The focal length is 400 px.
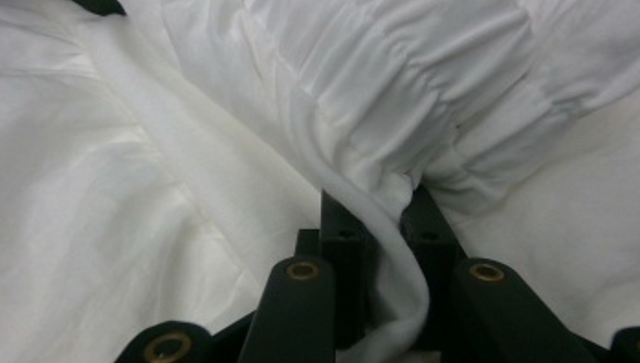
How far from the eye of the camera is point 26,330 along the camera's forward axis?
127 millimetres

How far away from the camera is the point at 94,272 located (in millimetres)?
137

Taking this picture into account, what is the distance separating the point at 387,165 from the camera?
9.5 cm

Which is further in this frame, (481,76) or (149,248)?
(149,248)

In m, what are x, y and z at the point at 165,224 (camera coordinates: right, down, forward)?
(-0.057, 0.016, 0.150)

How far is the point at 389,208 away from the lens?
91mm

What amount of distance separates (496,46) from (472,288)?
0.052m

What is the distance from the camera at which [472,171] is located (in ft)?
0.319

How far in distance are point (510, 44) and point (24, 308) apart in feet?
0.538

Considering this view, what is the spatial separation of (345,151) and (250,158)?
0.050 m

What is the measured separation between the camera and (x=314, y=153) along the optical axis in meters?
0.095

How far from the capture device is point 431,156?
0.098 metres

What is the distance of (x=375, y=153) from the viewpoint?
9.4cm

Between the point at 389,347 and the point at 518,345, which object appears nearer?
the point at 518,345

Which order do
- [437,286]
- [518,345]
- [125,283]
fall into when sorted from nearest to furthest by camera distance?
[518,345]
[437,286]
[125,283]

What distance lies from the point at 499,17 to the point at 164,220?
0.128 meters

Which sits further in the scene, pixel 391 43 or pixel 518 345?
pixel 391 43

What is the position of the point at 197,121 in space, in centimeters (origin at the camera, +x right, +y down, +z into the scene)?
(-4.6, -2.2, 15.2)

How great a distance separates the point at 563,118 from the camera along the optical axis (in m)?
0.086

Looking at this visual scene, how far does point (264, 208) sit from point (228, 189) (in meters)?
0.016

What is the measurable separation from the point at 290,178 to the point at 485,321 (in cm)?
7.7

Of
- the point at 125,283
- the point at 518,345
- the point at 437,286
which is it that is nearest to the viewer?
the point at 518,345

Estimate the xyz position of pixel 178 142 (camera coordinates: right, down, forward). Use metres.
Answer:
(-0.053, -0.015, 0.152)
